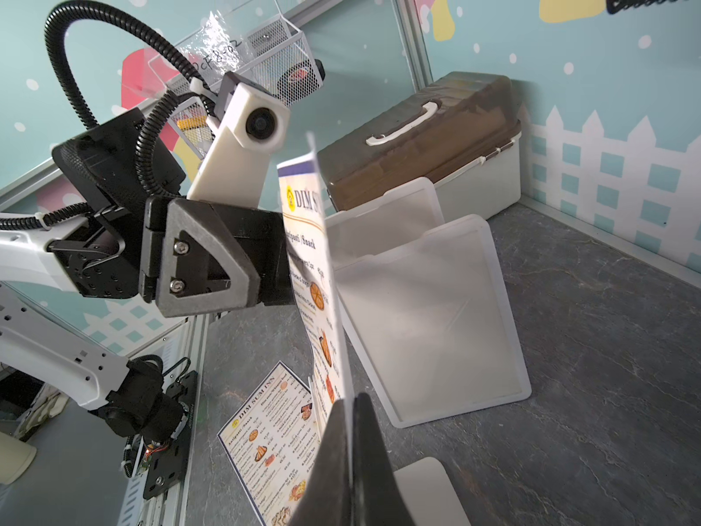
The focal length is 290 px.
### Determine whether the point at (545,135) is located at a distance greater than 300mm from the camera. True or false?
True

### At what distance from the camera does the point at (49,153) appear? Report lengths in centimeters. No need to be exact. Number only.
54

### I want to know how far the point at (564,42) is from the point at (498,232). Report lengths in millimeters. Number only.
269

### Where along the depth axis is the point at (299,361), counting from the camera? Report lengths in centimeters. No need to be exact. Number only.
53

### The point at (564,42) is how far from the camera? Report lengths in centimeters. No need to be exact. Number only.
38

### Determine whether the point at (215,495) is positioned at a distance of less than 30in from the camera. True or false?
True

